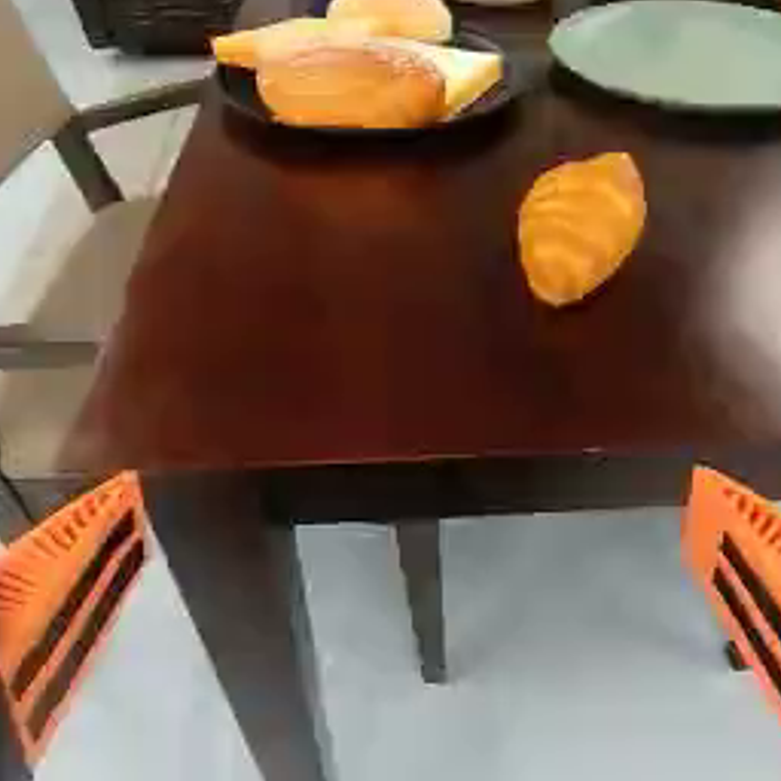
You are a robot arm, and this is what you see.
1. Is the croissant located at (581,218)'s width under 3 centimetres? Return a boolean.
false
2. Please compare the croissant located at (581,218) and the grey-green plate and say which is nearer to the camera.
the croissant
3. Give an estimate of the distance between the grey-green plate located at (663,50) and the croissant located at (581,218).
36.8 centimetres
